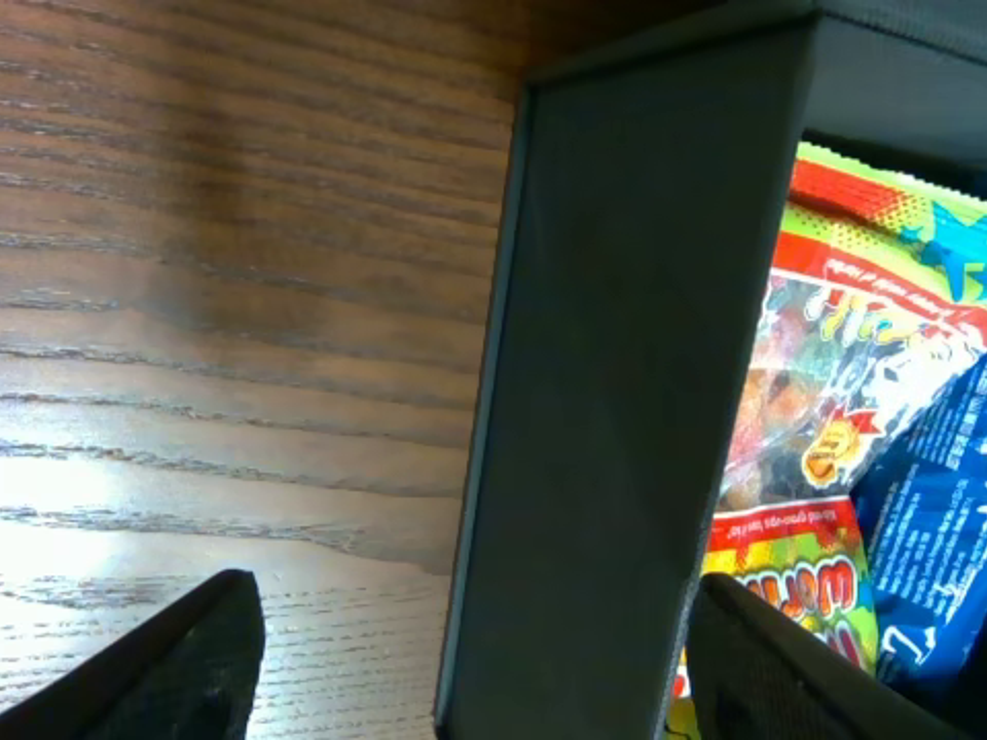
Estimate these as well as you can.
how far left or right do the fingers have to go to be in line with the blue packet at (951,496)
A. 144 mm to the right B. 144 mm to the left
A. 144 mm to the right
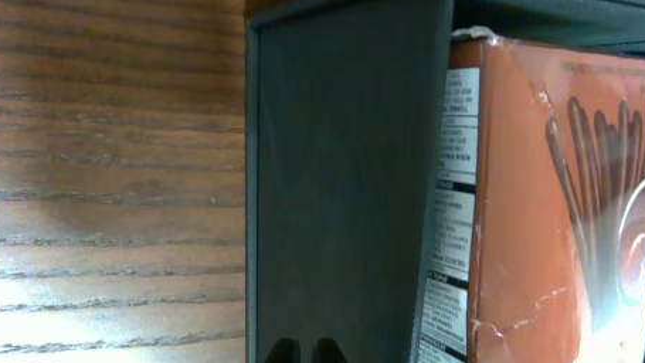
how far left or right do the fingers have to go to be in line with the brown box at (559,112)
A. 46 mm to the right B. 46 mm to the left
A. 46 mm to the right
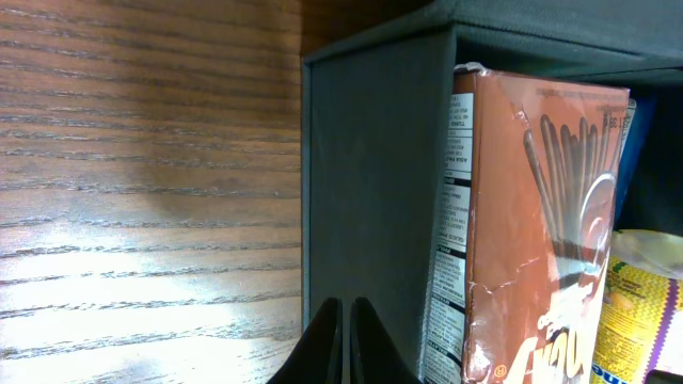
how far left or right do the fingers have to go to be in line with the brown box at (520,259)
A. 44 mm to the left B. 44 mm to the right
B. 44 mm to the right
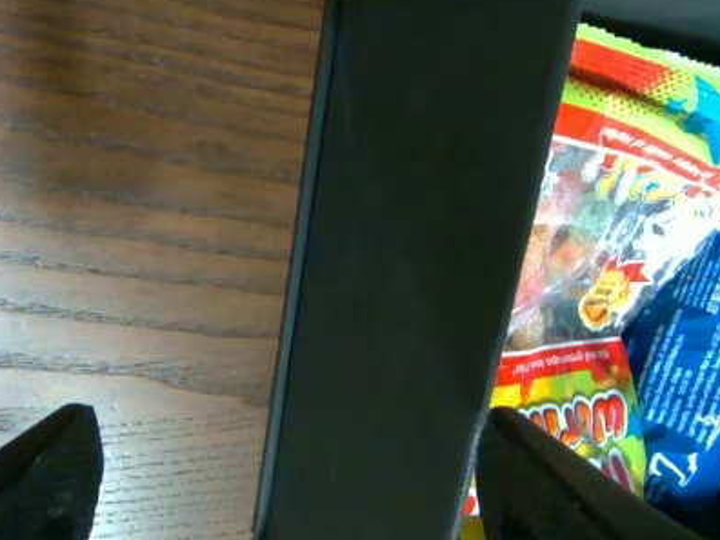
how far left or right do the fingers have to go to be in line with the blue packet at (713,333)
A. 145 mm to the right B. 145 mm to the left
A. 145 mm to the right
